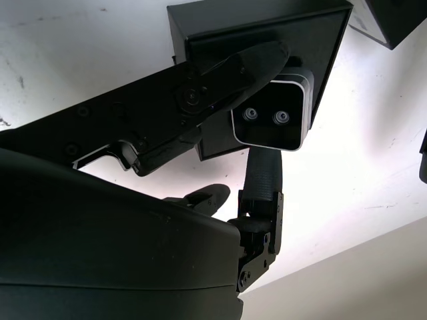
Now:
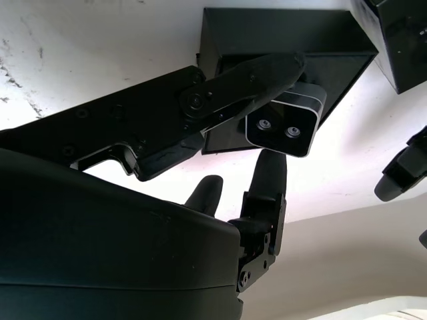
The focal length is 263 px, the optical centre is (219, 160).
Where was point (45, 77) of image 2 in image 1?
[31, 109]
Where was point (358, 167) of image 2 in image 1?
[388, 168]
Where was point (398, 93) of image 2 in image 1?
[391, 47]
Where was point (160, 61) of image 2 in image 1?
[139, 72]
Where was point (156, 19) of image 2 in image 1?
[124, 26]
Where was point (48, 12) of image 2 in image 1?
[20, 37]
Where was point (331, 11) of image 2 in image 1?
out of view
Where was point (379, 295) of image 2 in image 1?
out of view
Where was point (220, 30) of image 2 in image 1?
[183, 14]
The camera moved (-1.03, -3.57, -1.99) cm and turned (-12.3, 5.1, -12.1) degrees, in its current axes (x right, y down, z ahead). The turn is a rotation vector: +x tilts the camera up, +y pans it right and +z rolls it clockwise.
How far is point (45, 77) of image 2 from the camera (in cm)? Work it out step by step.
Same point in image 1: (31, 109)
Lens distortion: small
Corrected for the turn = (31, 109) rotated by (12.3, -5.1, 12.1) degrees = (-2, -8)
Parallax in y = -8 - 77 = -85 px
Pixels from centre = -8 - 160 = -168 px
Depth = (focal length * move down - pixels from centre * move ahead) / parallax = (263 * (-3.57) - (-168) * (-1.99)) / (-85) = (-938.91 - 334.32) / (-85) = -1273.23 / (-85) = 15.0 cm
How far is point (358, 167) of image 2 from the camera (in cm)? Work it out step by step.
Same point in image 1: (388, 168)
Lens distortion: small
Corrected for the turn = (388, 168) rotated by (12.3, -5.1, 12.1) degrees = (358, 144)
Parallax in y = 144 - 167 = -23 px
Pixels from centre = 144 - 160 = -16 px
Depth = (focal length * move down - pixels from centre * move ahead) / parallax = (263 * (-3.57) - (-16) * (-1.99)) / (-23) = (-938.91 - 31.84) / (-23) = -970.75 / (-23) = 42.2 cm
